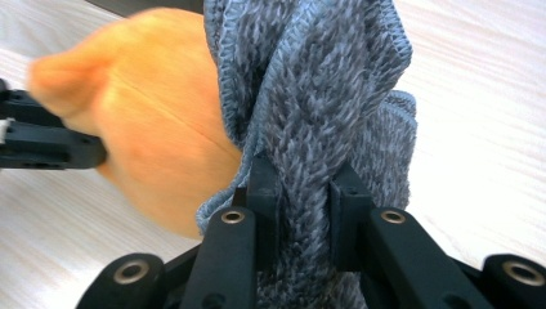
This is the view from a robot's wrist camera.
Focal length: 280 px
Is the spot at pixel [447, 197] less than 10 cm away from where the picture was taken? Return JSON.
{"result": false}
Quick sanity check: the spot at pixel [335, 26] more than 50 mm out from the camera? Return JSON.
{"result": true}
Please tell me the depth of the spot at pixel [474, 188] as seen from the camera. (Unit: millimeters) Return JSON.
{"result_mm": 211}
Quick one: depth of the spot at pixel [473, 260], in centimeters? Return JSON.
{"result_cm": 19.0}
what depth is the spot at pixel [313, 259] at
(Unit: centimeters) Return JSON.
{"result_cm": 7.9}
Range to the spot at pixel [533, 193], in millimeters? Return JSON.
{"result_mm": 210}
